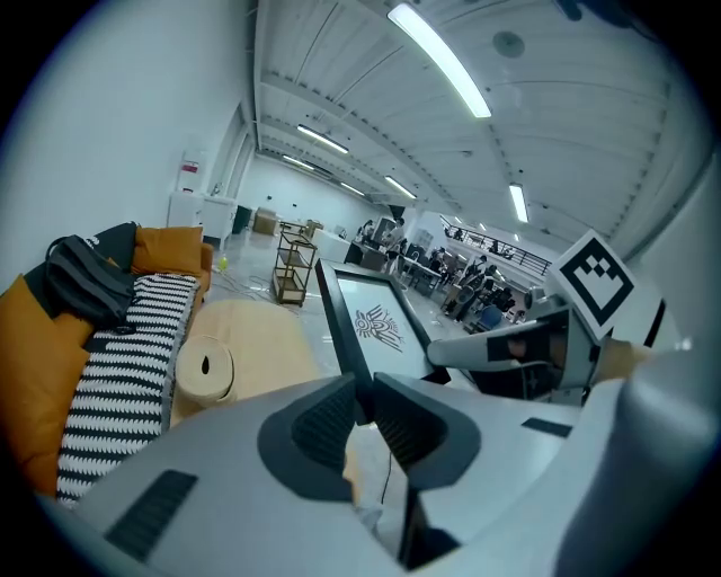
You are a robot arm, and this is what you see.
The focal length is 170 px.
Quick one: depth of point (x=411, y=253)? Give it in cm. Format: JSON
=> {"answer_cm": 501.8}
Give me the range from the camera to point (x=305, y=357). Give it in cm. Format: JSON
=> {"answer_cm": 66.2}
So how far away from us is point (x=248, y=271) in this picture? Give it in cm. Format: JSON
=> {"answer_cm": 207.4}
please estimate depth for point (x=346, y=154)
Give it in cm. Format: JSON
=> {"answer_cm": 390.4}
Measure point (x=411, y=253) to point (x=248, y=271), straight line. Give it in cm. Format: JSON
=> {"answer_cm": 435.8}
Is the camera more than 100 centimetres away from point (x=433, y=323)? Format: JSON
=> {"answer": true}
